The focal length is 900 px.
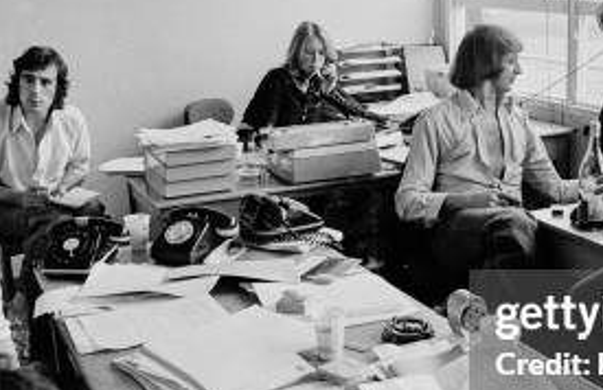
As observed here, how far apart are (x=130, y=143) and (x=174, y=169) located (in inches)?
82.1

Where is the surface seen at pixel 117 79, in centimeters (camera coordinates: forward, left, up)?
(514, 103, 65)

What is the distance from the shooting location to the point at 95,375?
1854 mm

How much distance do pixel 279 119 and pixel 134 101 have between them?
124 cm

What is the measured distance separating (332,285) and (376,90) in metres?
3.20

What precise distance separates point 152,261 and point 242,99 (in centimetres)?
301

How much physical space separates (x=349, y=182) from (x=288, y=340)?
1.61 meters

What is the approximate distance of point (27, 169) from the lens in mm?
3740

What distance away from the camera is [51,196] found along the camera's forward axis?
11.8 ft

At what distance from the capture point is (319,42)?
13.9 ft

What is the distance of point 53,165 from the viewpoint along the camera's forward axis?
378 cm

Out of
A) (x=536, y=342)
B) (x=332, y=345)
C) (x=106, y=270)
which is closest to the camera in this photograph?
(x=332, y=345)

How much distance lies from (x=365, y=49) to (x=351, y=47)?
5.3 inches

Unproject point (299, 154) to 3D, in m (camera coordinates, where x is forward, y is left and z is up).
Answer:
(3.40, 0.01, 0.15)

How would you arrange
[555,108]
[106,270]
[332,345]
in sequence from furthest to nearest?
[555,108] > [106,270] > [332,345]

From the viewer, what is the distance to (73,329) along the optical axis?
2.07m

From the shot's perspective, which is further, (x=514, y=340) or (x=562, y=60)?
(x=562, y=60)

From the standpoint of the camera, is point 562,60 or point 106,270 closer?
point 106,270

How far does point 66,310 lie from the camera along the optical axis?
86.4 inches

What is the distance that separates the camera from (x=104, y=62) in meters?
5.09

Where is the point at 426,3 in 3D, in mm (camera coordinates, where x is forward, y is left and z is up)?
(5799, -813, 1245)

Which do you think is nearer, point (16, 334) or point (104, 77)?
point (16, 334)

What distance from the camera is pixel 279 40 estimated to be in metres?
5.45
